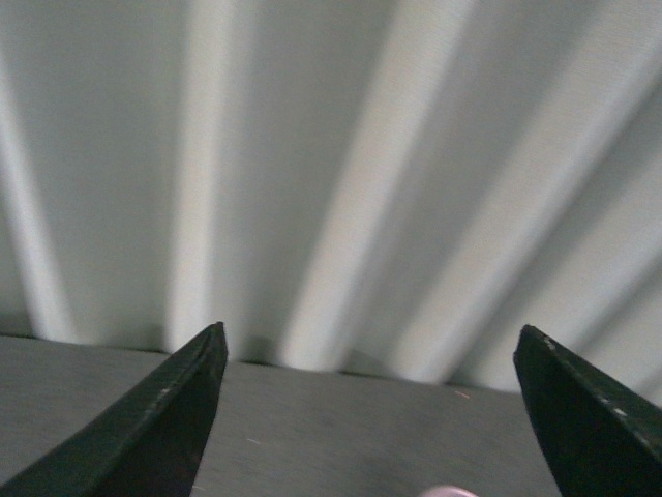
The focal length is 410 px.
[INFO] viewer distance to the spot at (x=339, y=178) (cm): 37
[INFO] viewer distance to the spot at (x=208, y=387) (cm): 9
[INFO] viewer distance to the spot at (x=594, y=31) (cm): 31
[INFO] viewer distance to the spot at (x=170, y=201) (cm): 39
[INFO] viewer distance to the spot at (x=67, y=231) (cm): 40
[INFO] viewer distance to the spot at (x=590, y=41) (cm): 32
